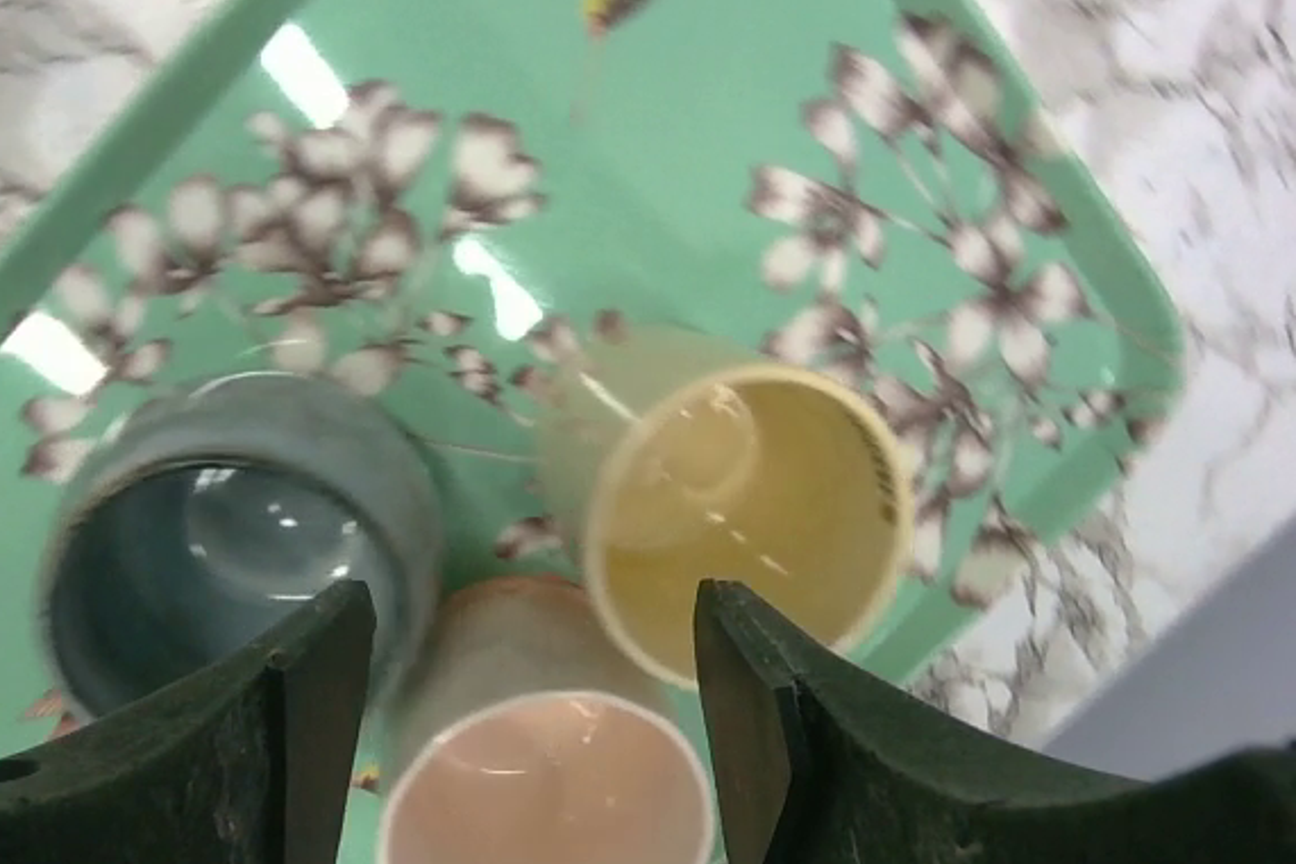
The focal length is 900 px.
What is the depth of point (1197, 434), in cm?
34.3
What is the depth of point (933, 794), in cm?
5.9
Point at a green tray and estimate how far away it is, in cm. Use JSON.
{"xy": [775, 141], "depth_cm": 27.8}
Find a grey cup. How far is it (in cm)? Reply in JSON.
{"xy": [239, 493], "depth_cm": 27.4}
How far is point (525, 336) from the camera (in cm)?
28.0
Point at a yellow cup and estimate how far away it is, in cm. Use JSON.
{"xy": [697, 459], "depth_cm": 29.4}
